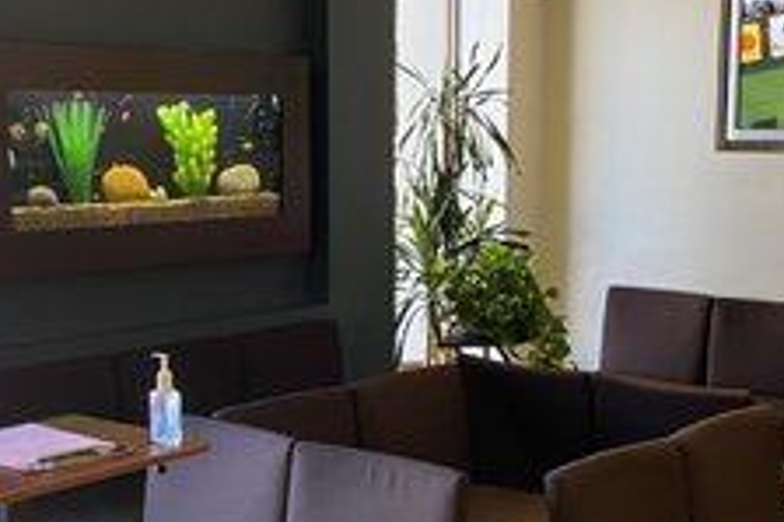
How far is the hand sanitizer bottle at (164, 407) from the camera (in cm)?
299.2
